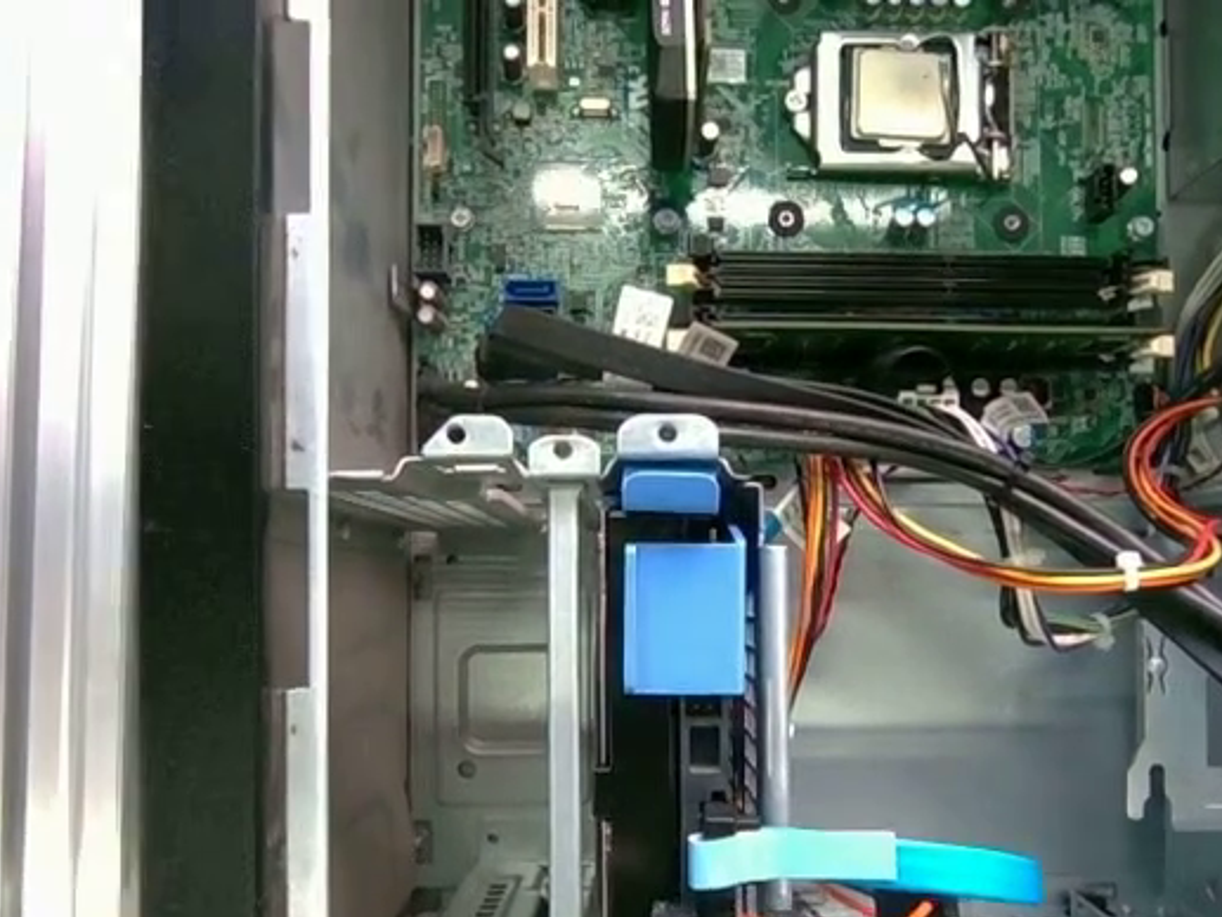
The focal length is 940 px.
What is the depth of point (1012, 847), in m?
0.321
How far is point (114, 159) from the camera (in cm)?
31.5
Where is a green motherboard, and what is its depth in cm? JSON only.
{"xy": [540, 187], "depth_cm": 30.3}
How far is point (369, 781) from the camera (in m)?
0.255
